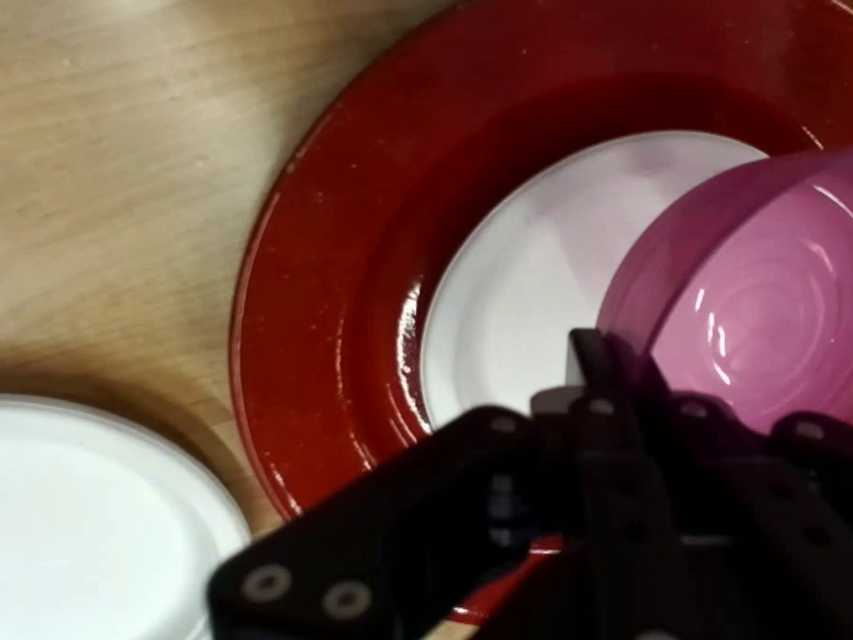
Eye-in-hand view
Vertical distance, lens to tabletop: 213mm
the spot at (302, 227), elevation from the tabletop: 22mm
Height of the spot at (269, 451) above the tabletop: 25mm
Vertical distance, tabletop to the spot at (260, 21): 0mm
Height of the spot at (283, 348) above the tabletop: 21mm
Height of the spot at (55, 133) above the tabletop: 0mm
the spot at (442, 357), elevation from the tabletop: 21mm
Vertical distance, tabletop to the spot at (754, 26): 19mm
